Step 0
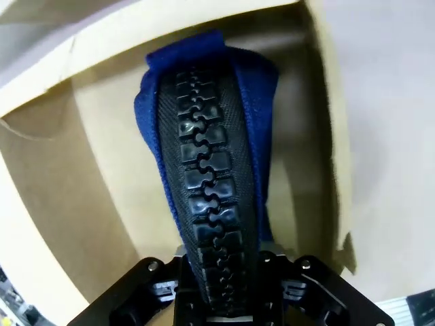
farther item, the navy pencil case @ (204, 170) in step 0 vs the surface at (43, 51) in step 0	the surface at (43, 51) in step 0
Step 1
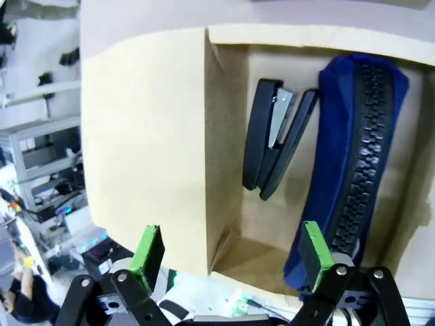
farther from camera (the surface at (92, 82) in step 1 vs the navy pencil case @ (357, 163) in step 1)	the surface at (92, 82) in step 1
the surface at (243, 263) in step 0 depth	7.9 centimetres
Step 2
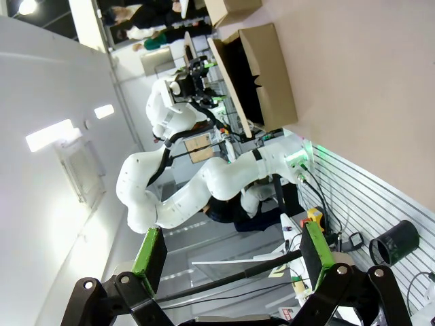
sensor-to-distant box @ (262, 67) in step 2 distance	54.0 centimetres
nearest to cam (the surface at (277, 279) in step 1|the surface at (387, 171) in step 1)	the surface at (387, 171) in step 1
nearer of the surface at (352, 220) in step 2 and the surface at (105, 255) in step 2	the surface at (352, 220) in step 2
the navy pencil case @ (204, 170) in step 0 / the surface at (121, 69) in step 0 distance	13.3 centimetres
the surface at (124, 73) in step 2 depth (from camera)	602.0 centimetres
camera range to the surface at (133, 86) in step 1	21.7 centimetres
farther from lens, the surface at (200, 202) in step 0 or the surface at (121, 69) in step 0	the surface at (121, 69) in step 0
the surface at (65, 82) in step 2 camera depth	297.8 centimetres
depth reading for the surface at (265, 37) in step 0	13.6 centimetres
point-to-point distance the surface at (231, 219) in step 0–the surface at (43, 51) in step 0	23.0 centimetres
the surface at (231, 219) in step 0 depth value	7.6 centimetres
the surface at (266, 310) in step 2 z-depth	282.3 centimetres
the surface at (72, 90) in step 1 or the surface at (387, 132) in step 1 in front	the surface at (387, 132) in step 1
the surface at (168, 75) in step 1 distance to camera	19.4 centimetres
